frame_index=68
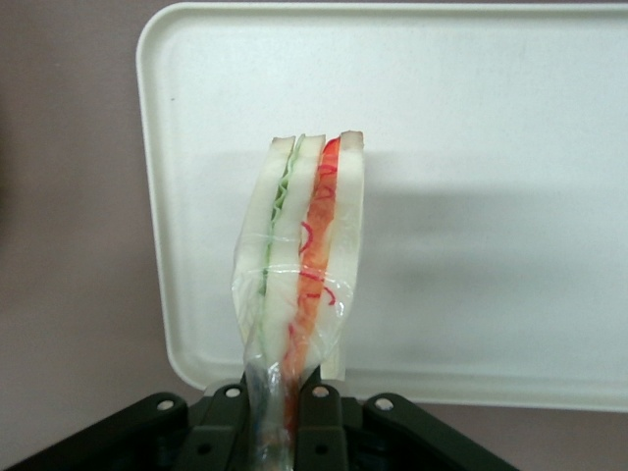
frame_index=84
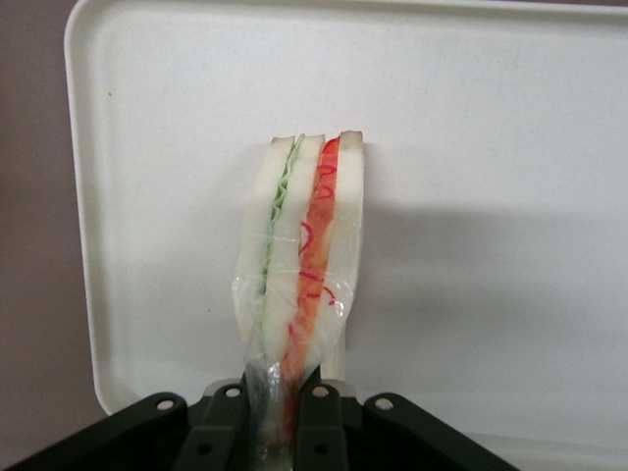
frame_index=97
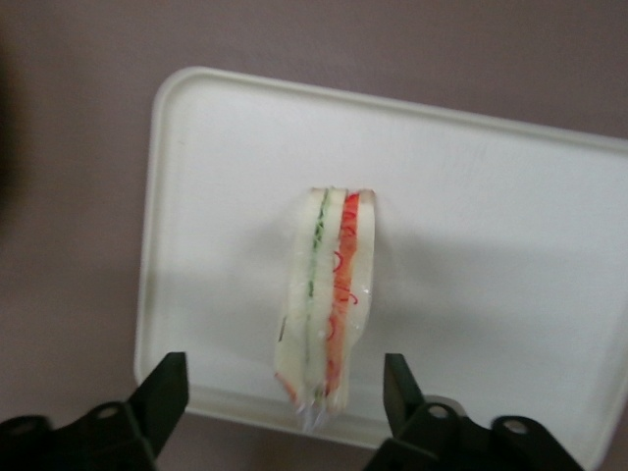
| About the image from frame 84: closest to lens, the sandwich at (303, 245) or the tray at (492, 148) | The sandwich. |
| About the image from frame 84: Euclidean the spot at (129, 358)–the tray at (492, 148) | 25.8 cm. |
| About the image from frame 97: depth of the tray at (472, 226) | 27.8 cm. |
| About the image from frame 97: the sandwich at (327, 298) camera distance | 22.1 cm. |
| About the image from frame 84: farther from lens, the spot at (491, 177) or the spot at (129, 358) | The spot at (129, 358). |
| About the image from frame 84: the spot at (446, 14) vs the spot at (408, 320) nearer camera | The spot at (446, 14). |
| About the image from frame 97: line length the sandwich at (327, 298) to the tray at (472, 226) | 13.0 cm. |
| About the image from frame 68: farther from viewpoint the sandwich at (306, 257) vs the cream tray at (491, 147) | The cream tray. |
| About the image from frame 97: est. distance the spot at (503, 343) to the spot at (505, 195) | 11.5 cm. |
